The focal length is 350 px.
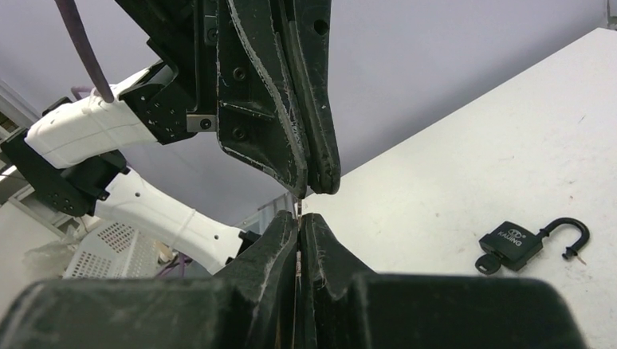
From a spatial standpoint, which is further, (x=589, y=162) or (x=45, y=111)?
(x=589, y=162)

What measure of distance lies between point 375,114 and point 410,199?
225mm

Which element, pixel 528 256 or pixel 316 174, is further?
pixel 528 256

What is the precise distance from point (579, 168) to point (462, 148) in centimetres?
18.4

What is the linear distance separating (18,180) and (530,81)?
110.8 cm

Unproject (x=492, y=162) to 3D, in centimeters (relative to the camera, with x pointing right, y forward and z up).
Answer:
(30.4, 57.2, 1.9)

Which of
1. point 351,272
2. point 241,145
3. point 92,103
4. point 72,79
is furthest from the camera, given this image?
point 72,79

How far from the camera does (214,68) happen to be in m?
0.19

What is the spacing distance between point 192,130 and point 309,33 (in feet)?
0.28

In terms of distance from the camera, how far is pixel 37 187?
16.75 inches

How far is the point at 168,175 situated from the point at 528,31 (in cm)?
81.1

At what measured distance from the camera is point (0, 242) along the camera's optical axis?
218.2 centimetres

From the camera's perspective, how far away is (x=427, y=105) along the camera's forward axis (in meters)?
0.75

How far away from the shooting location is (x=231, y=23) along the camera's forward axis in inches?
6.42

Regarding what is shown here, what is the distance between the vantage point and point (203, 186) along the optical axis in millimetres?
795

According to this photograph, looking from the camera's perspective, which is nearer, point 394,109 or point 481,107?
point 481,107

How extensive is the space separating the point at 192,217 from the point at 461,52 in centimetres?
60.4

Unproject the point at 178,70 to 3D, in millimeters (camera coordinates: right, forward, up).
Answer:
(-98, 262, 79)

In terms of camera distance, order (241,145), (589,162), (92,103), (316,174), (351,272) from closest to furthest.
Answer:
(351,272)
(316,174)
(241,145)
(92,103)
(589,162)

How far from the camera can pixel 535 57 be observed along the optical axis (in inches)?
28.53

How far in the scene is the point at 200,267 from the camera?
800mm

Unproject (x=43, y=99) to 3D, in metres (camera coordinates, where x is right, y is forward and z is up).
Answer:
(-0.479, 0.616, 0.135)

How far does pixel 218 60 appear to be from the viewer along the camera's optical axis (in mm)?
169
